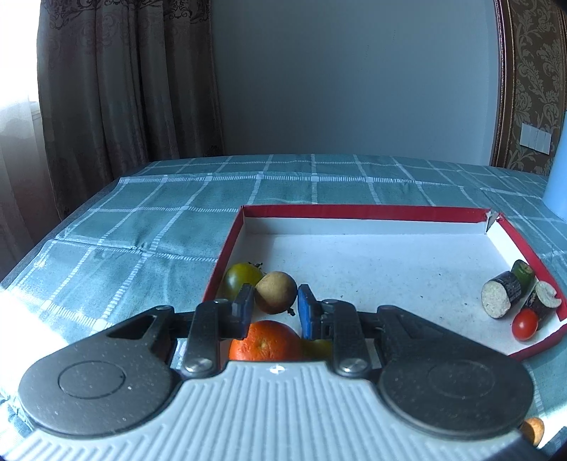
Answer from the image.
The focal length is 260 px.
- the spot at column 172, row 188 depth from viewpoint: 42.6cm
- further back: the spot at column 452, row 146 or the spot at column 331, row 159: the spot at column 452, row 146
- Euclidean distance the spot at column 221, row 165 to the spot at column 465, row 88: 98.1cm
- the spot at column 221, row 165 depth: 52.1cm
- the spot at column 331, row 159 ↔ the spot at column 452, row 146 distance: 74.4cm
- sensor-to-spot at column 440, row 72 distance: 76.2cm
